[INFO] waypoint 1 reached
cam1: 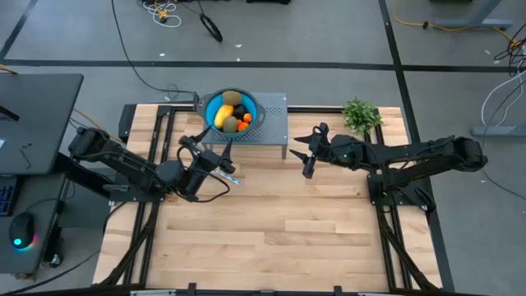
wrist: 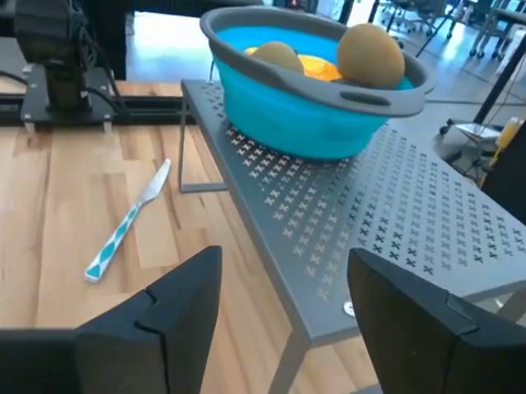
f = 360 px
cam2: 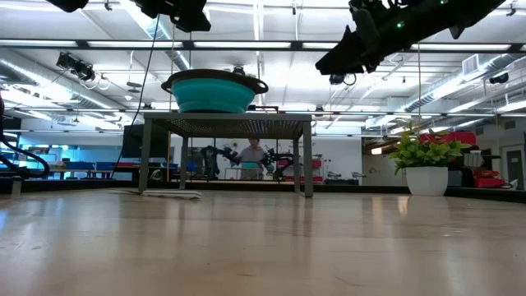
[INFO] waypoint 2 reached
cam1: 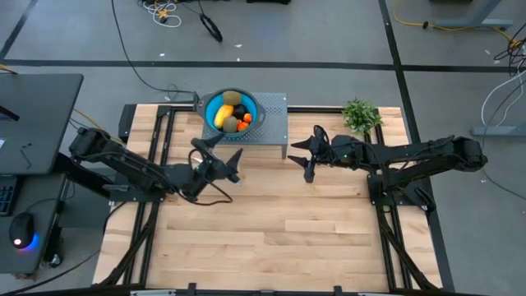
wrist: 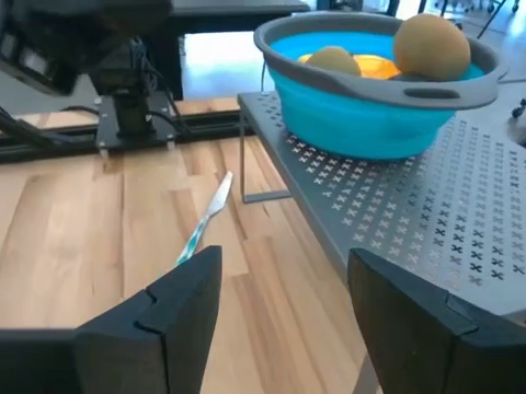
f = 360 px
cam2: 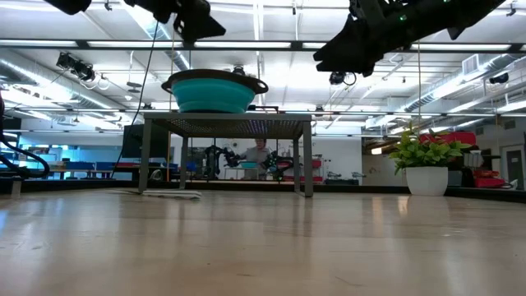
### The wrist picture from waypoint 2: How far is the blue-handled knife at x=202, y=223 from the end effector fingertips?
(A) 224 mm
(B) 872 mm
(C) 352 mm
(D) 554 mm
C

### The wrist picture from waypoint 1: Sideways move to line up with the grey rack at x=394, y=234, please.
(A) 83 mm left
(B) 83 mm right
B

